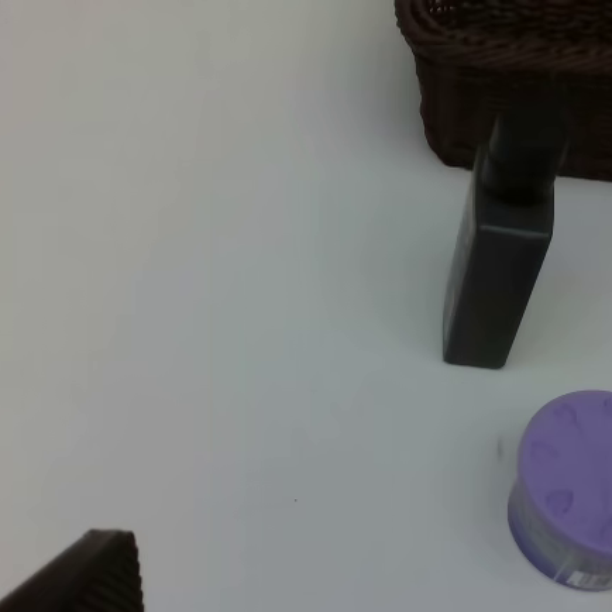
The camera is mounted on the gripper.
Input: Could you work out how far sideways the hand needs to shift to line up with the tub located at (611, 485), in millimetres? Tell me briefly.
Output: Should be 90mm to the right.
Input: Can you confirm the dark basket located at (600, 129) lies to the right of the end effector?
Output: yep
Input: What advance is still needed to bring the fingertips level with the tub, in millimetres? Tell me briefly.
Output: About 194mm, forward only.
